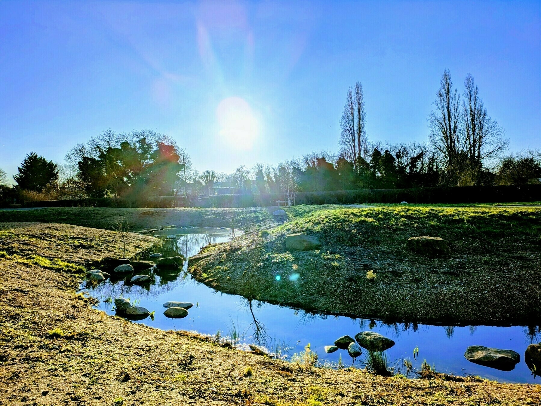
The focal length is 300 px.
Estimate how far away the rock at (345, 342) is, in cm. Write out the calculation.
Opposite edges: (338, 347), (350, 336)
Actual size ≈ 29.1 cm
Size in pixels = √((350 − 338)² + (347 − 336)²) = 16 px
Distance = focal length × actual size ÷ size in pixels = 300 × 29.1 ÷ 16 = 545.6 cm
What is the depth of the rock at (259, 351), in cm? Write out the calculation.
Opposite edges: (249, 346), (272, 356)
Actual size ≈ 43.5 cm
Size in pixels = √((272 − 249)² + (356 − 346)²) = 25 px
Distance = focal length × actual size ÷ size in pixels = 300 × 43.5 ÷ 25 = 522.0 cm
